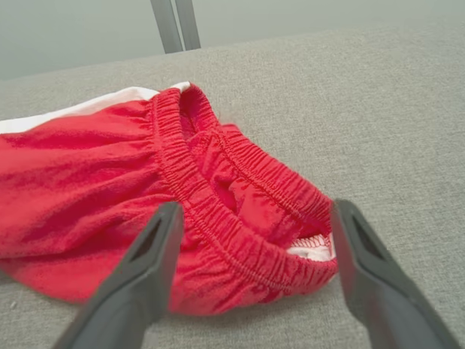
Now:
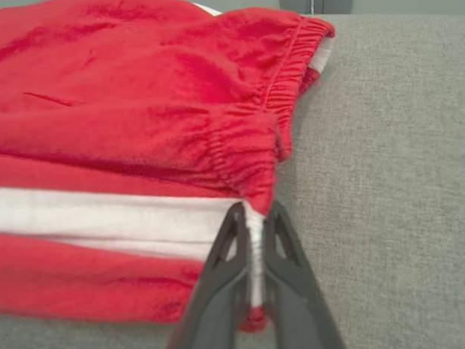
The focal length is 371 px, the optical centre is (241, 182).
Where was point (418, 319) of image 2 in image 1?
[242, 112]
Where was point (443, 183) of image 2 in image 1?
[250, 77]
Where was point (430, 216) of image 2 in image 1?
[245, 86]
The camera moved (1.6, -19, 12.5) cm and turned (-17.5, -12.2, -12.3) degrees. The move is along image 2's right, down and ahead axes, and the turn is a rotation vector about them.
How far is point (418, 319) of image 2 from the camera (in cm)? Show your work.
Match in image 1: (242, 112)
Lens distortion: small
Corrected for the turn = (242, 112) rotated by (17.5, 12.2, 12.3) degrees = (358, -9)
Shift in y = -9 - 319 = -328 px
Pixels from centre = -9 - 182 = -191 px
Depth = (focal length * move down - pixels from centre * move ahead) / shift = (371 * (-19) - (-191) * 12.5) / (-328) = (-7049 - (-2387.5)) / (-328) = -4661.5 / (-328) = 14.2 cm
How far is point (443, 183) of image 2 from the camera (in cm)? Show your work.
Match in image 1: (250, 77)
Lens distortion: small
Corrected for the turn = (250, 77) rotated by (17.5, 12.2, 12.3) degrees = (379, -53)
Shift in y = -53 - 183 = -236 px
Pixels from centre = -53 - 182 = -235 px
Depth = (focal length * move down - pixels from centre * move ahead) / shift = (371 * (-19) - (-235) * 12.5) / (-236) = (-7049 - (-2937.5)) / (-236) = -4111.5 / (-236) = 17.4 cm
